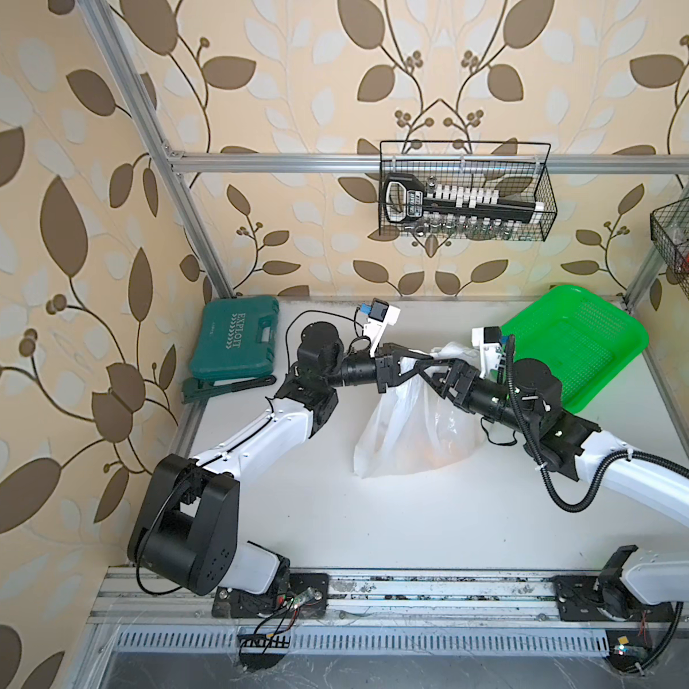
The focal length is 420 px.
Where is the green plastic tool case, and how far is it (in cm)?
(235, 339), 108.1 cm
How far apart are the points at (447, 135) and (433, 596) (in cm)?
91.8
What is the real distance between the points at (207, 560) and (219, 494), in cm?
6.5
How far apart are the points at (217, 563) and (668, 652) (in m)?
0.739
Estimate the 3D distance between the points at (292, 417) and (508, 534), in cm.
51.4
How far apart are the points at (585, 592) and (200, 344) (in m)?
1.009
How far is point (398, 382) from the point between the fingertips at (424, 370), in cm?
5.7
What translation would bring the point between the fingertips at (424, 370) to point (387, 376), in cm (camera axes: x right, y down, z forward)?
-6.2, 0.7, -6.5
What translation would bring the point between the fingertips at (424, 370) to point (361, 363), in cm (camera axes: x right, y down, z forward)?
-10.6, -1.4, -4.8
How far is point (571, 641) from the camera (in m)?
0.718
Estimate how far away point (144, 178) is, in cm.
89.9
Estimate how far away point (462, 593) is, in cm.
76.7
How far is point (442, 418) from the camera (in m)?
0.836
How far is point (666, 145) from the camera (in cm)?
92.3
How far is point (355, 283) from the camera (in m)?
1.232
